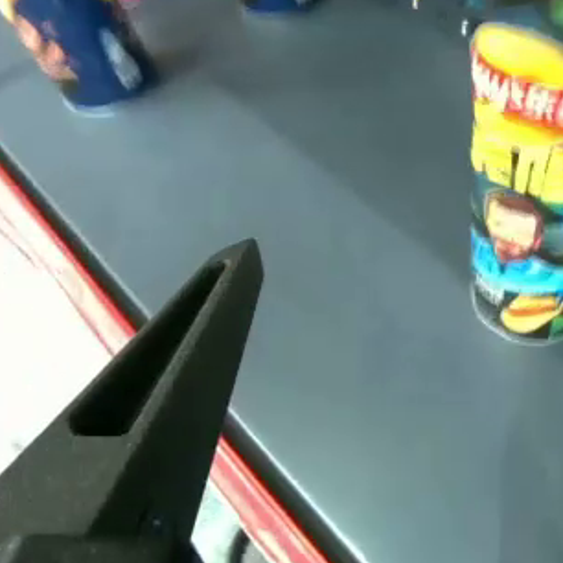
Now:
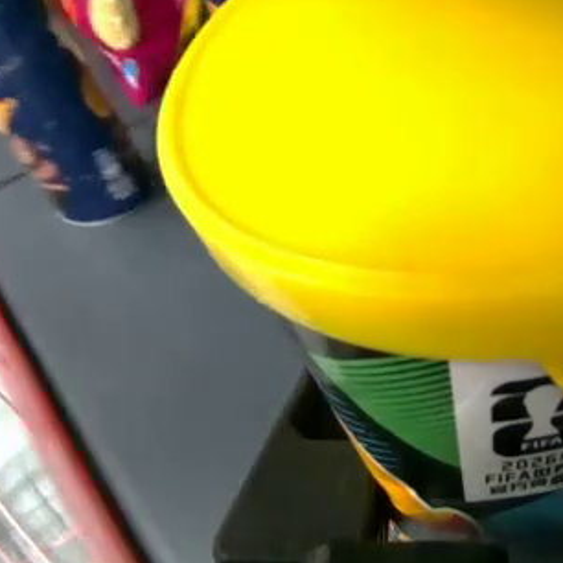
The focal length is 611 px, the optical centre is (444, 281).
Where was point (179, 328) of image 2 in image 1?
[202, 200]
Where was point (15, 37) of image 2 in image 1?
out of view
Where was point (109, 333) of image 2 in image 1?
[136, 208]
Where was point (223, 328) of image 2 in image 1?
[244, 198]
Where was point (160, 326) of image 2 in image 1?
[184, 199]
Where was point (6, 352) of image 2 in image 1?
[39, 231]
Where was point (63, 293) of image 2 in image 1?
[85, 175]
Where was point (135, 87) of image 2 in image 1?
out of view
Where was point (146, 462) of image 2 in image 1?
hidden
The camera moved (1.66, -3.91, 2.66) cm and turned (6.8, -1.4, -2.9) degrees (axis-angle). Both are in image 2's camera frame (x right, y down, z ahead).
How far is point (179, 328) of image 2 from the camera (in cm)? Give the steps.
Match in image 1: (202, 200)
Lens distortion: small
Without the rotation = (202, 200) rotated by (-6.8, 1.4, 2.9) degrees = (224, 262)
Parallax in y = 262 - 328 = -66 px
Pixels from centre = 262 - 281 = -19 px
Depth = (focal length × move down - pixels from centre × move ahead) / parallax = (611 × (-3.91) - (-19) × 2.66) / (-66) = (-2389.01 - (-50.54)) / (-66) = -2338.47 / (-66) = 35.4 cm
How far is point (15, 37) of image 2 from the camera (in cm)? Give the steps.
Match in image 1: out of view, so can't triangulate
Estimated depth ≈ 31.1 cm
